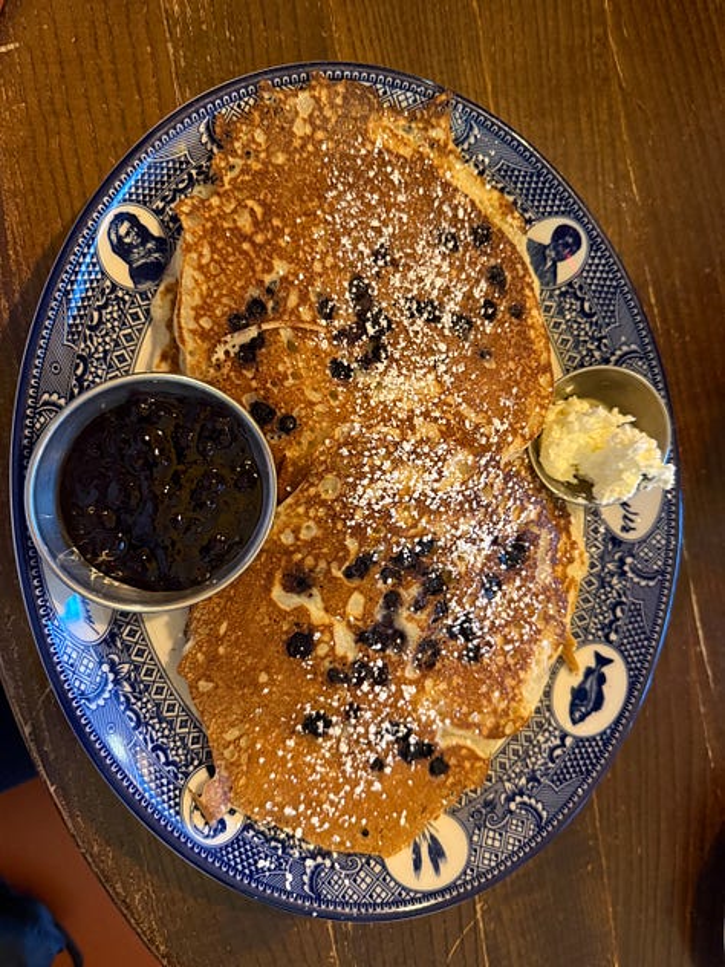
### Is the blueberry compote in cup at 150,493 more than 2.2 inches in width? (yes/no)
Yes

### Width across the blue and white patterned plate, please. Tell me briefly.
Looks like 9.7 inches.

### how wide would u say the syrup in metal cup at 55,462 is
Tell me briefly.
Around 3.3 inches across.

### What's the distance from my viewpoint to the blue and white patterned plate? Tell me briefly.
Close to 16.3 inches.

